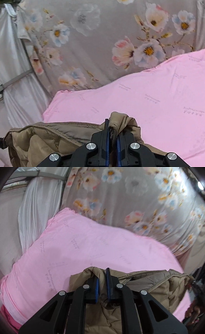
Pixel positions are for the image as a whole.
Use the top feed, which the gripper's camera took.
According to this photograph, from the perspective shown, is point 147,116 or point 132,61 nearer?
point 147,116

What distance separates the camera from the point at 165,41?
0.667m

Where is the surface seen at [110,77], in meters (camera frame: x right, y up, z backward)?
(0.064, 0.043, -0.927)

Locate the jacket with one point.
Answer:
[48, 143]

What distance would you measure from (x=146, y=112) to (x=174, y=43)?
0.516m

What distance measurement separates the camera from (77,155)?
0.065m

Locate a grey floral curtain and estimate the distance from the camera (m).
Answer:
(112, 21), 0.676 m

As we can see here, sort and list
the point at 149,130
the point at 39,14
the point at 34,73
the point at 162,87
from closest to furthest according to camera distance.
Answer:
the point at 149,130
the point at 162,87
the point at 39,14
the point at 34,73

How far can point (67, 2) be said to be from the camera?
0.646 metres

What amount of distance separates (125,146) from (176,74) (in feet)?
2.188

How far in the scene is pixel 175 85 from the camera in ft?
1.716

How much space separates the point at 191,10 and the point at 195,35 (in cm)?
17.4

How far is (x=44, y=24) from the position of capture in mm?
768

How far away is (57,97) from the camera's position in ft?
3.340

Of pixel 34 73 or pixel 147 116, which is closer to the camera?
pixel 147 116

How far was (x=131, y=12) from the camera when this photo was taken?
61.2 cm

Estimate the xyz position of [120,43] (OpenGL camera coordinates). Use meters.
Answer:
(0.116, 0.263, -0.752)

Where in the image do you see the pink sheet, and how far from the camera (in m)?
(188,99), 0.399 m

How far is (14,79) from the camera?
0.735m

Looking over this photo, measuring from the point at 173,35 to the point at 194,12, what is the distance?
0.751 ft
